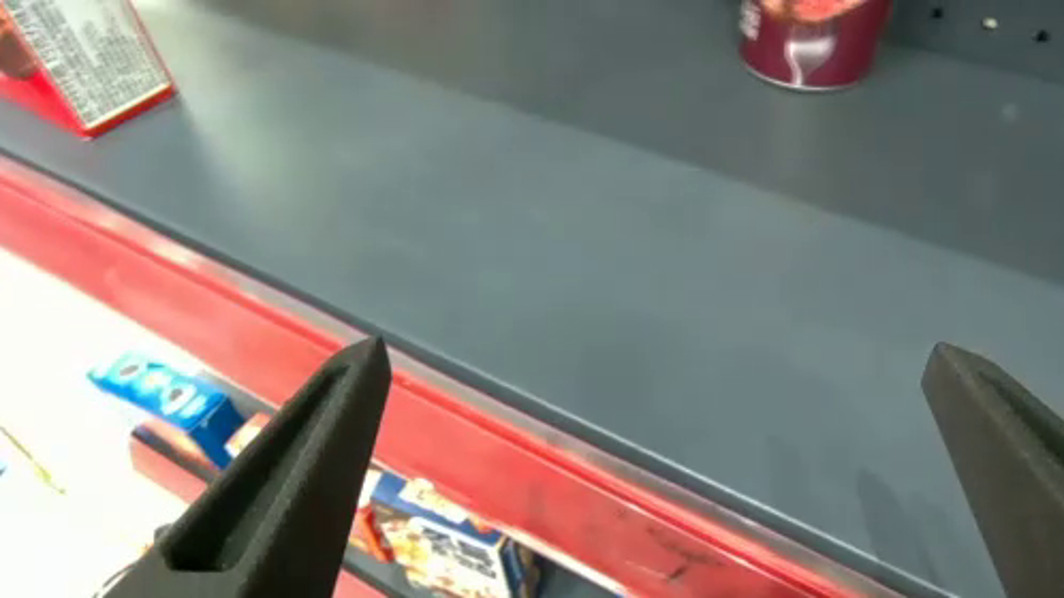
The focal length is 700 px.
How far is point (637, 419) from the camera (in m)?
0.205
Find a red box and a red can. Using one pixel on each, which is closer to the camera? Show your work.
Red box: at (63, 54), depth ≈ 28.1 cm
Red can: at (808, 45), depth ≈ 31.5 cm
Depths: 28.1 < 31.5
Closer: red box
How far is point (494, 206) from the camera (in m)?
0.266
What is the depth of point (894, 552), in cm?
17.8
